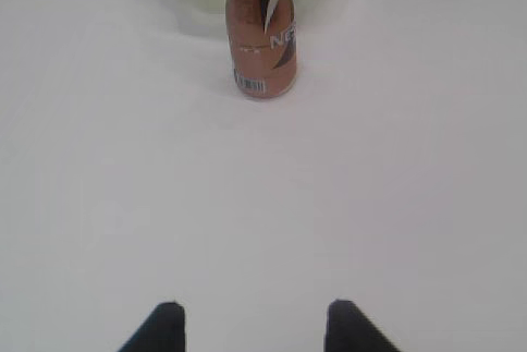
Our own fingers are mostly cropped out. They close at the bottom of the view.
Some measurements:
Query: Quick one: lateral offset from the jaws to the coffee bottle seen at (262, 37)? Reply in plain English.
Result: About 0.011 m right, I think.
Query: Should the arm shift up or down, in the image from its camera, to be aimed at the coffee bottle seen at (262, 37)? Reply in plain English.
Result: Shift up, then it points at the coffee bottle seen at (262, 37).
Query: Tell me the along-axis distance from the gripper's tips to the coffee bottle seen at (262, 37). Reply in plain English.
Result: Estimated 0.349 m.
